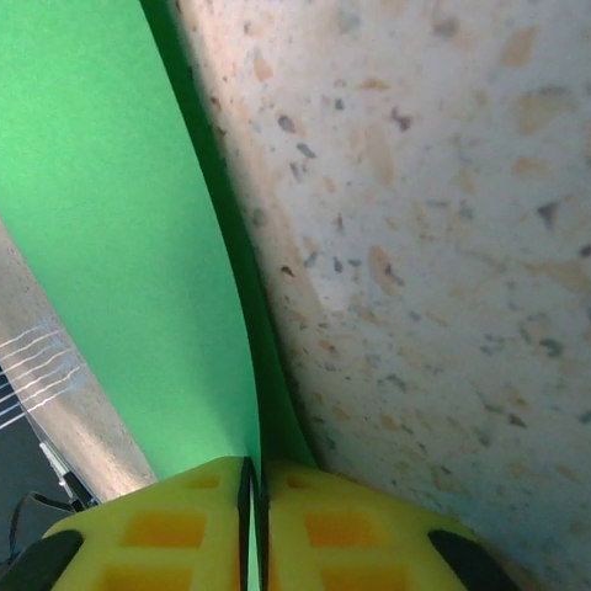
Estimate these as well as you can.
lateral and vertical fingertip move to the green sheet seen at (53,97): left 3.5 centimetres; up 6.7 centimetres
